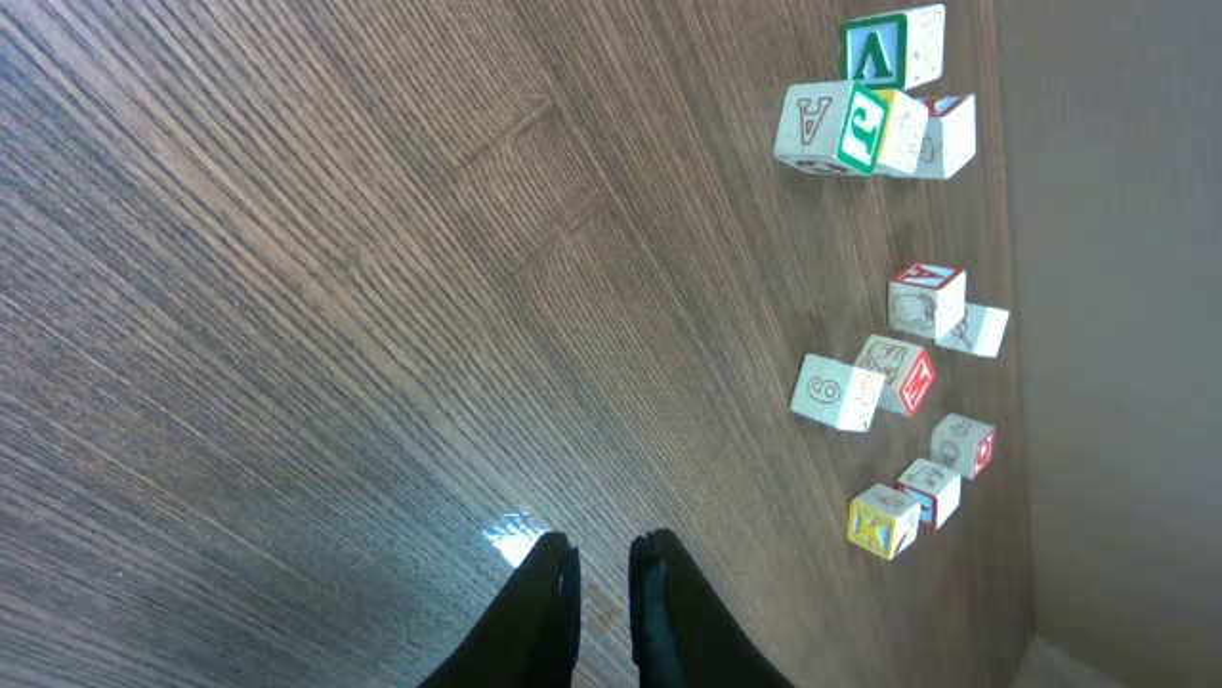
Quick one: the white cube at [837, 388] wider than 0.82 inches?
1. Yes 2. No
1

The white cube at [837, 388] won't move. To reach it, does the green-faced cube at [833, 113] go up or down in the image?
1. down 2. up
1

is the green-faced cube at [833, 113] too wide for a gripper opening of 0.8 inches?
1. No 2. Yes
2

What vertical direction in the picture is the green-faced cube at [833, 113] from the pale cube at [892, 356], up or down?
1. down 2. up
2

